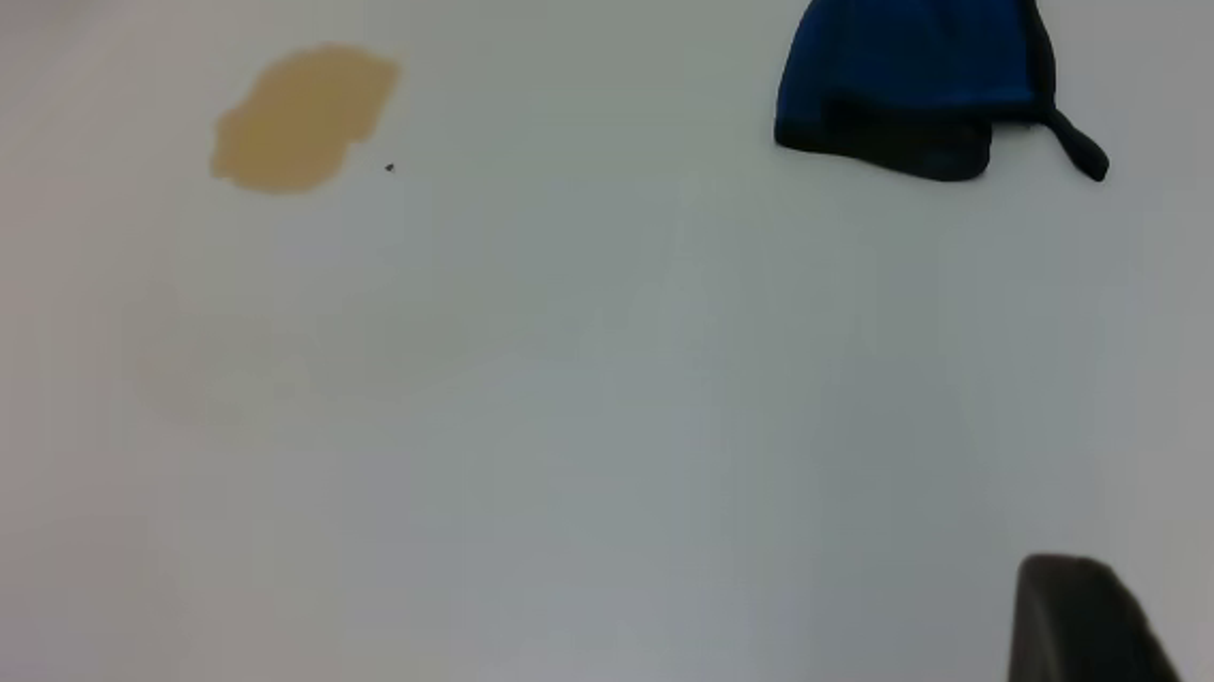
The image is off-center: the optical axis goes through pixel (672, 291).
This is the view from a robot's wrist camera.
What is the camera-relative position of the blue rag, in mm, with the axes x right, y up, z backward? [118, 113, -612]
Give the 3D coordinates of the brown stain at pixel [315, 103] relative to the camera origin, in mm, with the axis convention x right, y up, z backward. [-172, 90, -628]
